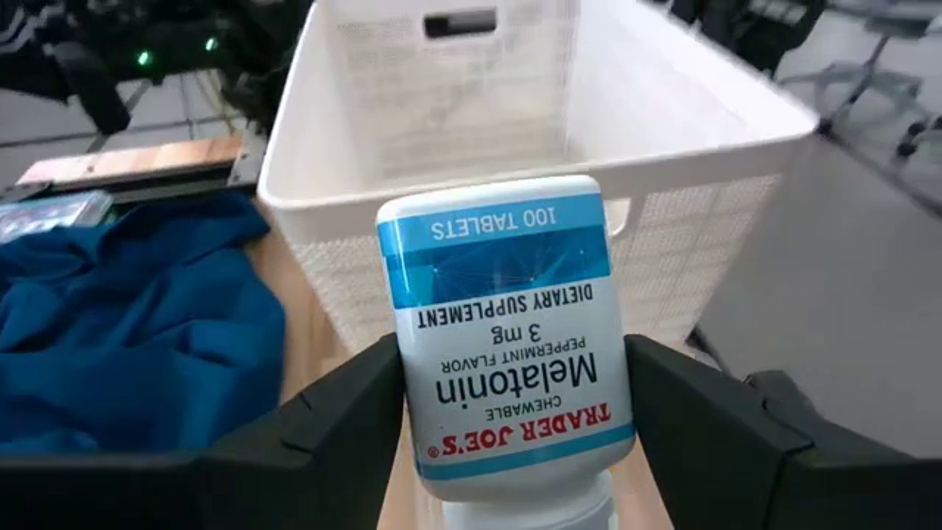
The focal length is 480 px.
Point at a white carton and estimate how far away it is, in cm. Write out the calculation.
Pixel: (721, 221)
Edge pixels: (261, 175), (780, 175)
Apparent span = 780 - 261 = 519 px
True span ≈ 27.4 cm
Depth = focal length * true span / apparent span = 480 * 27.4 / 519 = 25.3 cm
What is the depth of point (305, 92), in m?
0.354
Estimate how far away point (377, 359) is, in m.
0.090
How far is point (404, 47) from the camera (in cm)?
51.4
